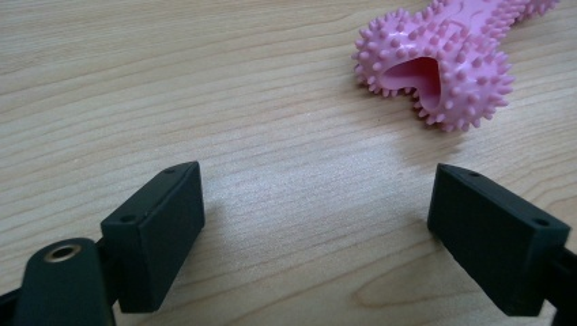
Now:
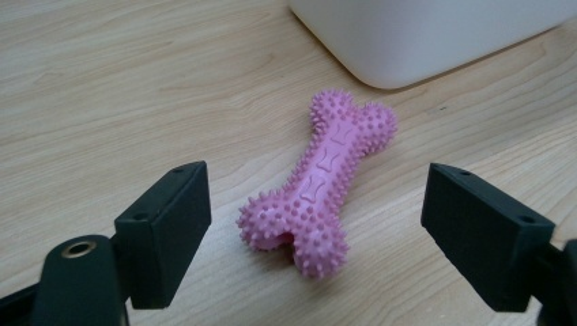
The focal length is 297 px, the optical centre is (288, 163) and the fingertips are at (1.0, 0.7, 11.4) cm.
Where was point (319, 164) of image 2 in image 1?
out of view
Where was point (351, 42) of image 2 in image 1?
out of view
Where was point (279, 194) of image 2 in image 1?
[418, 17]
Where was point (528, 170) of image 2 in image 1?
out of view
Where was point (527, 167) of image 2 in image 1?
out of view
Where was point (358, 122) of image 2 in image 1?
out of view
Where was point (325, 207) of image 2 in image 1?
[484, 34]
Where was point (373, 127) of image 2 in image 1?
out of view
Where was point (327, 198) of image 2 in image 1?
[485, 27]
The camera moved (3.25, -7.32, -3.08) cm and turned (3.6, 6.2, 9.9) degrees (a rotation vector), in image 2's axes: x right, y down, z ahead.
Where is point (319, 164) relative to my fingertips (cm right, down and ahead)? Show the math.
In image 1: out of view, so can't triangulate
Estimated depth: about 16.1 cm
Right of the camera = (x - centre x) * depth / focal length = (319 - 288) * 16.1 / 297 = 1.7 cm
Down from the camera = (y - centre y) * depth / focal length = (164 - 163) * 16.1 / 297 = 0.1 cm
Offset = (right, down, depth) - fingertips = (1.7, 0.1, 16.1) - (1.0, 0.7, 11.4) = (0.7, -0.6, 4.7) cm
Between the fingers? no
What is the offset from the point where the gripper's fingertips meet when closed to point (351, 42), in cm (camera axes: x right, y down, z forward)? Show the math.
In image 1: out of view, so can't triangulate
Estimated depth: about 20.9 cm
Right of the camera = (x - centre x) * depth / focal length = (351 - 288) * 20.9 / 297 = 4.4 cm
Down from the camera = (y - centre y) * depth / focal length = (42 - 163) * 20.9 / 297 = -8.5 cm
Offset = (right, down, depth) - fingertips = (4.4, -8.5, 20.9) - (1.0, 0.7, 11.4) = (3.4, -9.2, 9.5) cm
Between the fingers? no
